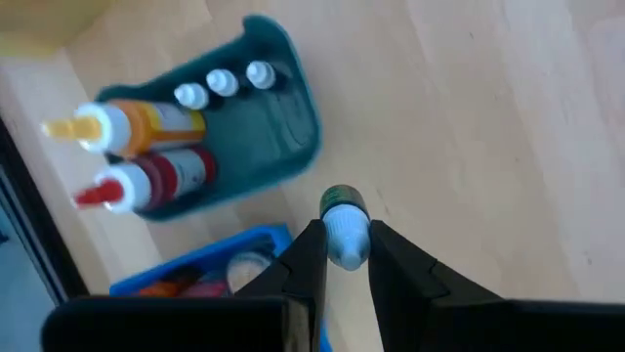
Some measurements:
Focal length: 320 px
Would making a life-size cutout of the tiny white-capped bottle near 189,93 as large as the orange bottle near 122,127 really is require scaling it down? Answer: No.
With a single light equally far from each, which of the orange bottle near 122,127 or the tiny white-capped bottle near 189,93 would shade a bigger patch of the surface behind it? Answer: The orange bottle.
